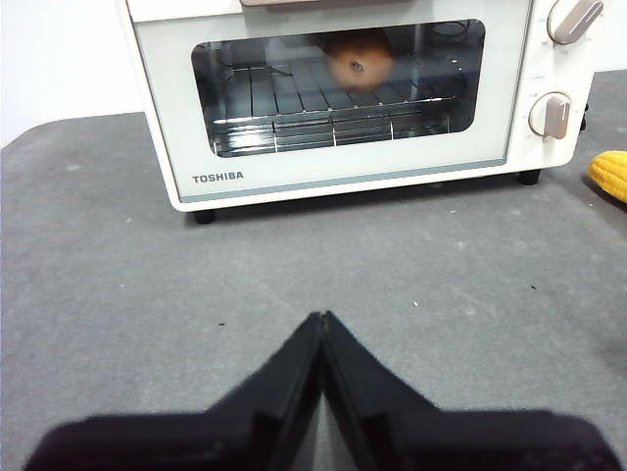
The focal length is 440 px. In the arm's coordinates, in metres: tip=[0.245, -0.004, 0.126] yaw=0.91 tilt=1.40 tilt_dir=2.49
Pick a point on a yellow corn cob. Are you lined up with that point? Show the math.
Yellow corn cob: at (608, 167)
Going straight down, the gripper lands: below the image
Offset right in the image ~ 0.255 m
Offset up in the image ~ 0.288 m
Image right, in the arm's axes = (cos(yaw), sin(yaw)) = (cos(0.91), sin(0.91)) = (0.614, 0.790)
Image up, in the arm's axes = (-sin(yaw), cos(yaw)) = (-0.790, 0.614)
Move = offset right * image right + offset up * image up = 0.255 * (0.614, 0.790) + 0.288 * (-0.790, 0.614) = (-0.071, 0.378) m
New position = tip + move = (0.245, -0.004) + (-0.071, 0.378) = (0.174, 0.374) m
Distance to move = sqrt((-0.071)**2 + 0.378**2) = 0.385 m
Lined up (within 0.02 m)? 0.385 >= 0.02, so no
